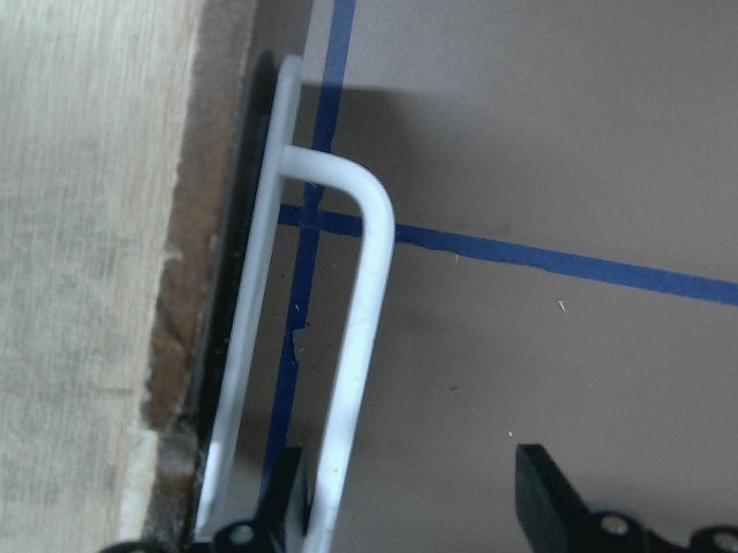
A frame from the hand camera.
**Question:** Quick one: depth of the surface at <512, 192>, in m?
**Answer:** 0.240 meters.

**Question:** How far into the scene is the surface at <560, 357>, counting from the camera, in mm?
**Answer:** 242 millimeters.

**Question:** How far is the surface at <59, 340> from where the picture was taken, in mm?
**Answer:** 159 millimeters.

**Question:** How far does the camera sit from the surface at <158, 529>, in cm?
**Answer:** 10.7 centimeters.

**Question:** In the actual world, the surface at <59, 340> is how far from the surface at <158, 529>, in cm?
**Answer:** 7.8 centimeters.

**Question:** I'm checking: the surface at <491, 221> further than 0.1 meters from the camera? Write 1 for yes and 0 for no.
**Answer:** 1

